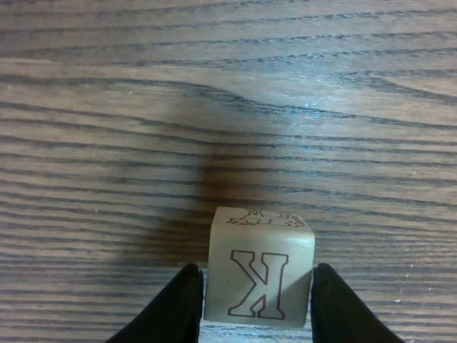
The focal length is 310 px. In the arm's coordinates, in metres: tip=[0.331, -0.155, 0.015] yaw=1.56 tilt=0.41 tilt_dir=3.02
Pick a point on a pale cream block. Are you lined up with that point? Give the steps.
Pale cream block: pixel (262, 239)
Spot straight below the gripper: (250, 281)
Offset right in the image: about 0.003 m
Offset up in the image: about 0.015 m
Image right, in the arm's axes = (cos(yaw), sin(yaw)) = (cos(1.56), sin(1.56)) = (0.011, 1.000)
Image up, in the arm's axes = (-sin(yaw), cos(yaw)) = (-1.000, 0.011)
Move = offset right * image right + offset up * image up = 0.003 * (0.011, 1.000) + 0.015 * (-1.000, 0.011) = (-0.015, 0.003) m
New position = tip + move = (0.331, -0.155) + (-0.015, 0.003) = (0.316, -0.152) m
Length of the move = sqrt((-0.015)^2 + 0.003^2) = 0.015 m
Lined up (within 0.02 m)? 0.015 < 0.02, so yes
